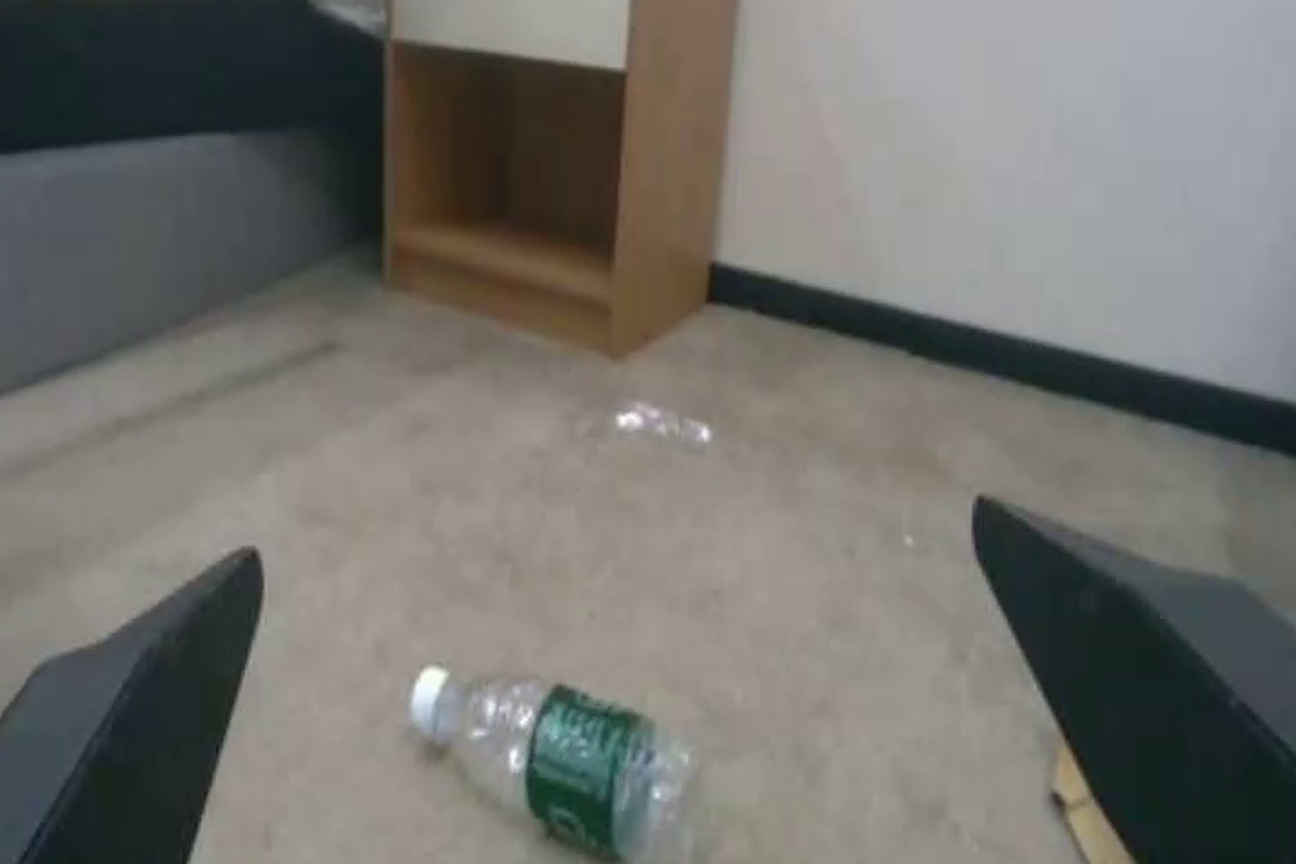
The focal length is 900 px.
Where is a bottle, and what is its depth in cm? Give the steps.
Position in the image: (559, 756)
Endpoints: (411, 706), (691, 813)
Size in pixels = sqrt((691 - 411)^2 + (813 - 706)^2) = 300 px
Actual size ≈ 17.3 cm
Depth = focal length * actual size / size in pixels = 900 * 17.3 / 300 = 51.9 cm
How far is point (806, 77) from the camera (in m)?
1.29
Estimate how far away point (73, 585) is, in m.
0.68
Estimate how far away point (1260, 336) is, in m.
1.07
